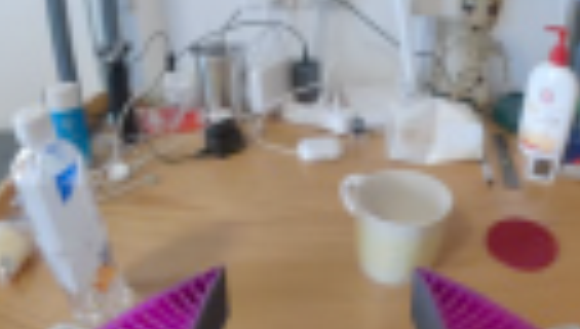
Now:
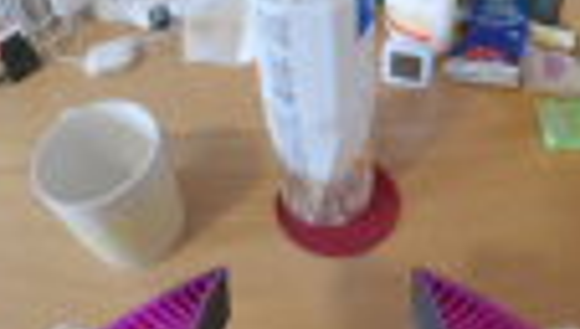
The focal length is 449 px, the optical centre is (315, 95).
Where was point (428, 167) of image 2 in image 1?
[565, 224]
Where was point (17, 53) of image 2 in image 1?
[228, 135]
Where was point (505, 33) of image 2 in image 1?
out of view
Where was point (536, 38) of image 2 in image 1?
out of view
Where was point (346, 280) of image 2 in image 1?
[538, 281]
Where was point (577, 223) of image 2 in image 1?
out of view
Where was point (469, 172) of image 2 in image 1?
out of view
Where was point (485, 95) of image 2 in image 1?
out of view
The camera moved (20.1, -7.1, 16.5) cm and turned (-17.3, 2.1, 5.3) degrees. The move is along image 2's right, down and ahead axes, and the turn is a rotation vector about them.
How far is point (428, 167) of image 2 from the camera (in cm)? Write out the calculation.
In image 1: (565, 224)
Lens distortion: too large to triangulate
Depth by eye: about 32.2 cm
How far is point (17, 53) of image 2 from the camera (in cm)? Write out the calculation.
In image 1: (228, 135)
Lens distortion: too large to triangulate
Depth by eye: about 43.3 cm
